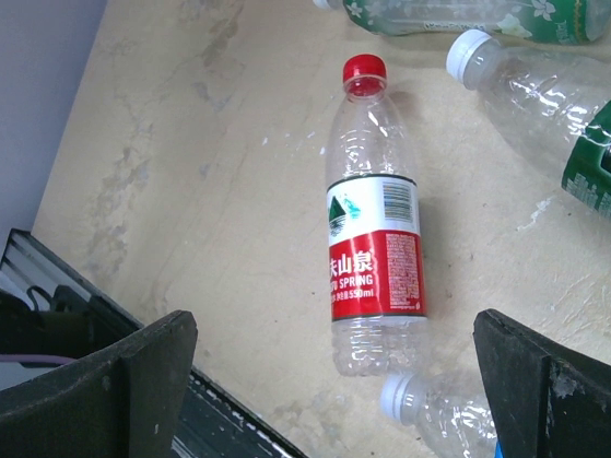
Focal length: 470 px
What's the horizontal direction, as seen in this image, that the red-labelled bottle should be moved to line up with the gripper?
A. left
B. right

A

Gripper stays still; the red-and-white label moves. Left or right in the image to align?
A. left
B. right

A

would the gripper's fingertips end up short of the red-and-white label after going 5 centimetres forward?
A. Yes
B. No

A

